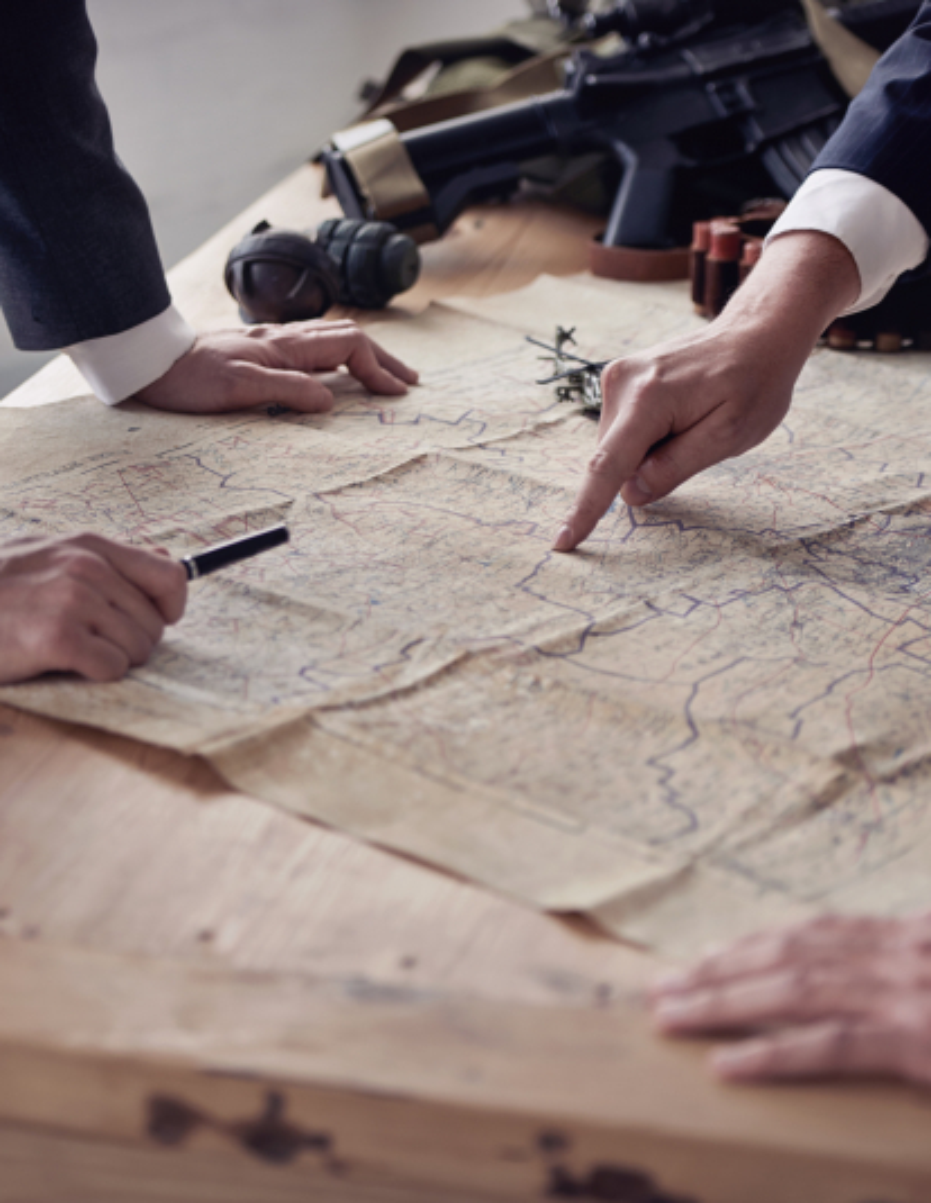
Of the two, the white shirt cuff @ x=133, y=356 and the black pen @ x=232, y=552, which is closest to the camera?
black pen

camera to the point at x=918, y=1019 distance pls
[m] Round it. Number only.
0.67

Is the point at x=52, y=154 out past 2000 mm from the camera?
no

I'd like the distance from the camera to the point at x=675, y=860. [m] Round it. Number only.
0.76

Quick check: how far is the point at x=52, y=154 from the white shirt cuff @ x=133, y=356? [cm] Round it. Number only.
15

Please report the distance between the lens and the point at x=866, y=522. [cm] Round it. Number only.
103

